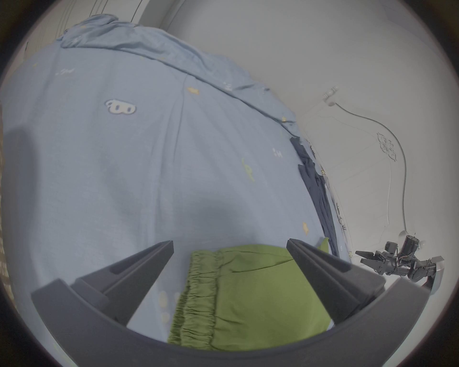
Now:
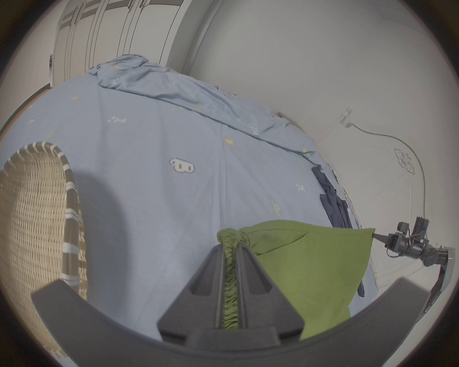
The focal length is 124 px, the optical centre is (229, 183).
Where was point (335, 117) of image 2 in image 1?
[318, 94]
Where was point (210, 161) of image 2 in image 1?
[160, 105]
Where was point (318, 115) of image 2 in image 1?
[300, 91]
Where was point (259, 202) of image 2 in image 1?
[224, 159]
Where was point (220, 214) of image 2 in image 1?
[162, 166]
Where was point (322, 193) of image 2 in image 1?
[300, 163]
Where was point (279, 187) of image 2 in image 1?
[252, 147]
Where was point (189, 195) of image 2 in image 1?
[119, 140]
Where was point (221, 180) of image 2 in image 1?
[171, 126]
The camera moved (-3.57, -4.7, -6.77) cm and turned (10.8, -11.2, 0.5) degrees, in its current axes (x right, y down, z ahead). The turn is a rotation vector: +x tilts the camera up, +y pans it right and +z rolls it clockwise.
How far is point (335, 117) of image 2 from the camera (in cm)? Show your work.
Match in image 1: (318, 94)
Lens distortion: too large to triangulate
Depth ~ 94.0 cm
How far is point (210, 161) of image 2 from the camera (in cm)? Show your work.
Match in image 1: (160, 105)
Lens distortion: too large to triangulate
Depth ~ 28.3 cm
